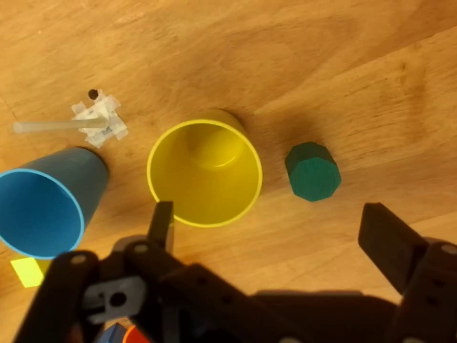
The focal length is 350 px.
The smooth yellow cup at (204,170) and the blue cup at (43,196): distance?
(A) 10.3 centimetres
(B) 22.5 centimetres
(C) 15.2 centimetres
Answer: (C) 15.2 centimetres
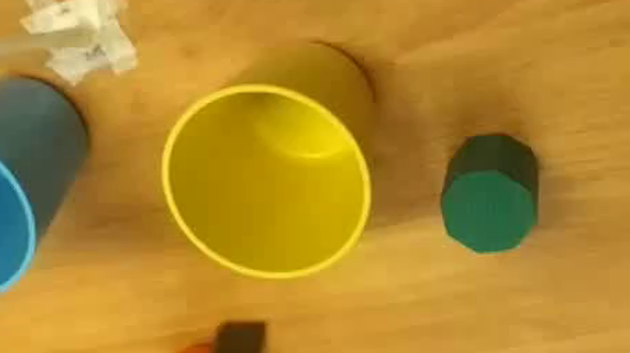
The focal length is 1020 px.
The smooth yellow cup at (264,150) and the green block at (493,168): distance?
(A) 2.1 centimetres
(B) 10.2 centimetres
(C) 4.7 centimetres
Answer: (B) 10.2 centimetres
